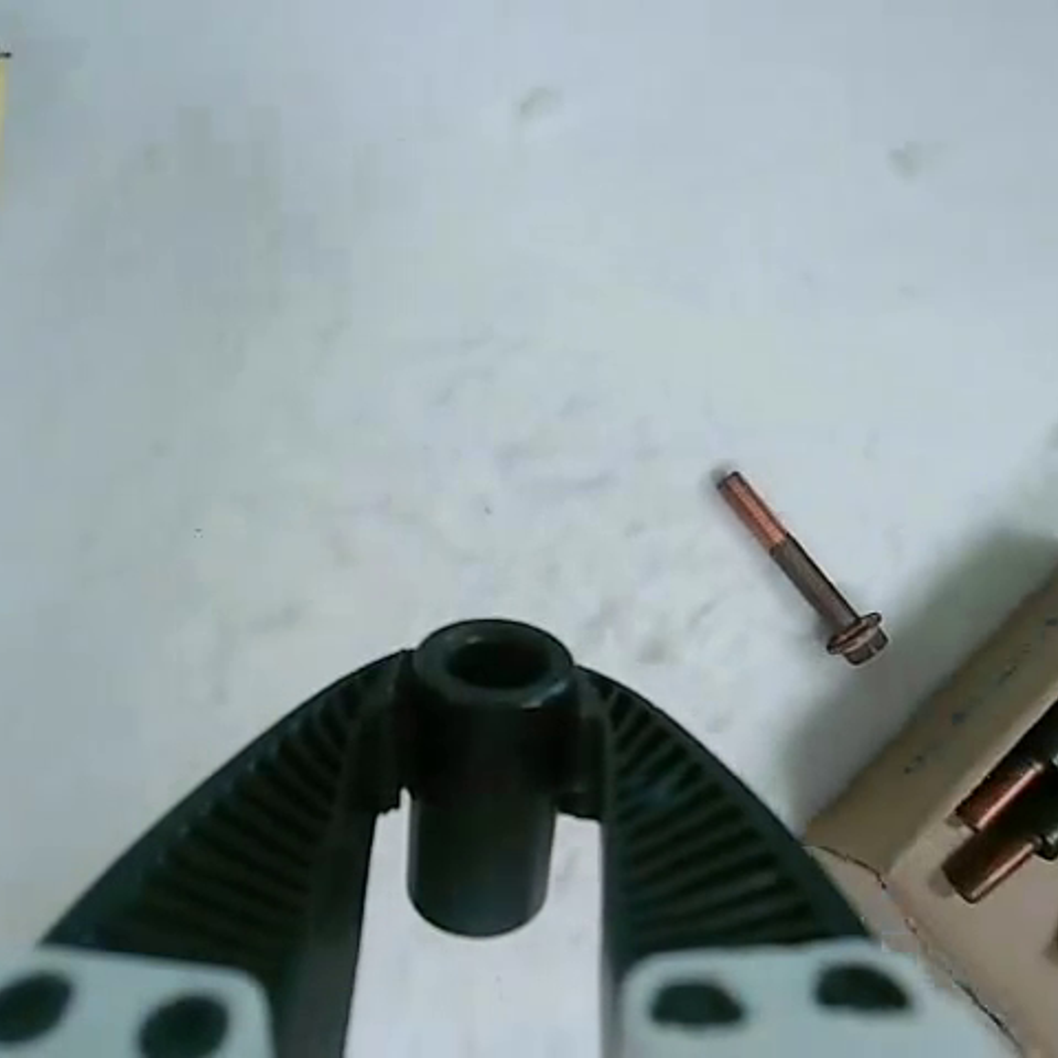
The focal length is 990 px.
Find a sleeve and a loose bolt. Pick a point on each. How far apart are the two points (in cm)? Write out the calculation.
Sleeve: pixel (488, 849), depth ~ 12.7 cm
Loose bolt: pixel (801, 565), depth ~ 31.8 cm
Offset across the image ~ 10.0 cm
Depth offset = 31.8 - 12.7 = 19.1 cm
Total distance = sqrt(offset across the image**2 + depth offset**2) = sqrt(10.0**2 + 19.1**2) = 21.6 cm
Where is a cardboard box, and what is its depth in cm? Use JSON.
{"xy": [992, 706], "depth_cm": 29.4}
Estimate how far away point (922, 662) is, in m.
0.33
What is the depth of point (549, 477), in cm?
31.7
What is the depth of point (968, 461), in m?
0.34
